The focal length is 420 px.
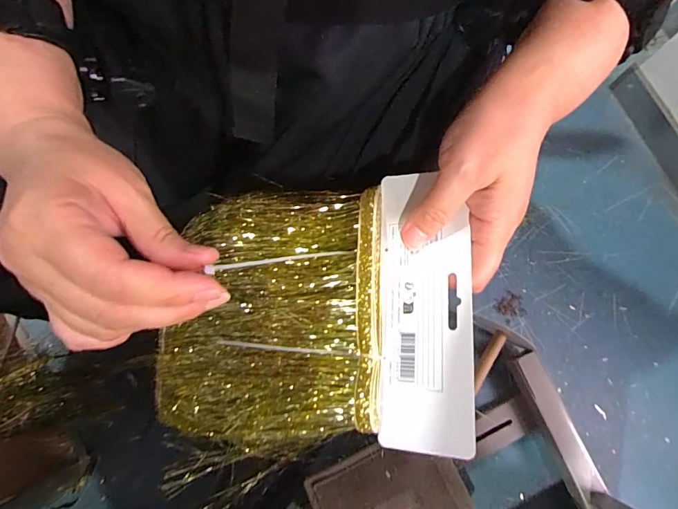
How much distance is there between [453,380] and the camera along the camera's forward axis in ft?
0.749

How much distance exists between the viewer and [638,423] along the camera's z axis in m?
0.835

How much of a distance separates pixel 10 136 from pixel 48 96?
0.029 m

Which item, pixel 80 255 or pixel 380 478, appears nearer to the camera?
pixel 80 255

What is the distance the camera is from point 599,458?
2.658 feet

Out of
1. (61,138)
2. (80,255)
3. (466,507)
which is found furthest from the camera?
(466,507)

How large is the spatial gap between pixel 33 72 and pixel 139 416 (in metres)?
0.816

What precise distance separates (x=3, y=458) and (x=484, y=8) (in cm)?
71.8

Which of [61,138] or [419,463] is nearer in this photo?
[61,138]

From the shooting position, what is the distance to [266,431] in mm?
266

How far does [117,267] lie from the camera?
0.545 ft

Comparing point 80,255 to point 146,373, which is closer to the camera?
point 80,255

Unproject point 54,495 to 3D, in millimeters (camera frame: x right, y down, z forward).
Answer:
(-536, 455, 785)

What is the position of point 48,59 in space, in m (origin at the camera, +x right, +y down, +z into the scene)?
(-0.157, -0.105, 0.224)

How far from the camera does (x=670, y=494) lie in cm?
80.5

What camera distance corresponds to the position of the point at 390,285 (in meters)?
0.259

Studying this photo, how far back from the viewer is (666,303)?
2.846 ft

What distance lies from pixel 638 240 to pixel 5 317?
1170mm

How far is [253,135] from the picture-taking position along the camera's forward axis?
0.326 metres

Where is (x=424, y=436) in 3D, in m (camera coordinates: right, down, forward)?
(0.047, 0.100, 0.229)

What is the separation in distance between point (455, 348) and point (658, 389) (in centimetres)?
87.5

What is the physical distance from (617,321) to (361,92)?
844 mm

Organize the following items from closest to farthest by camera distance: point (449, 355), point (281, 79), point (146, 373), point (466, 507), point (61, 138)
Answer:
point (61, 138) < point (449, 355) < point (281, 79) < point (466, 507) < point (146, 373)
